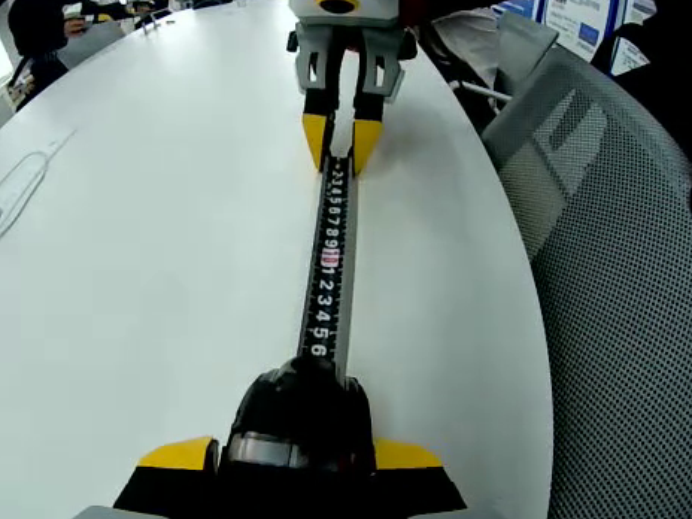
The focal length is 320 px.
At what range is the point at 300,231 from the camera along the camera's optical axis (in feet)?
0.748

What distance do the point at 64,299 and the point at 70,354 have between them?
0.054 metres

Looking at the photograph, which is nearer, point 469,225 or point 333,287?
point 333,287

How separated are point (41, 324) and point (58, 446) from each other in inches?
4.19

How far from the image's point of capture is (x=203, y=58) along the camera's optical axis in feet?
1.640

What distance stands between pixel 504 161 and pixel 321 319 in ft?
0.953

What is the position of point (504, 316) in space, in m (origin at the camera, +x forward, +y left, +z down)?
(0.201, -0.114, 0.037)

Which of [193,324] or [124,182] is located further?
[124,182]

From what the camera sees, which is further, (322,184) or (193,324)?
(322,184)

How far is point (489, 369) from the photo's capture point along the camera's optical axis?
0.585 ft

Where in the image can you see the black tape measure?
(296, 506)

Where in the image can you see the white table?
(130, 276)

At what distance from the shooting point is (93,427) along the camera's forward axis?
127 millimetres

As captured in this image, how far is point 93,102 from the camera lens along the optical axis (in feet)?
1.385

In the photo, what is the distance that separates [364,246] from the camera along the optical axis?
8.82 inches

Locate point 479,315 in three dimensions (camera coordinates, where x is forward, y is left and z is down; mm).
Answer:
(200, -92, 35)

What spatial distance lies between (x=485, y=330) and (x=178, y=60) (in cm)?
72.8

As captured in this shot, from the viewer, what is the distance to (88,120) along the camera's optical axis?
36.9cm

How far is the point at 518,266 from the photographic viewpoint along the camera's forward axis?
0.750ft

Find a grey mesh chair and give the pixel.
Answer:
(636, 307)
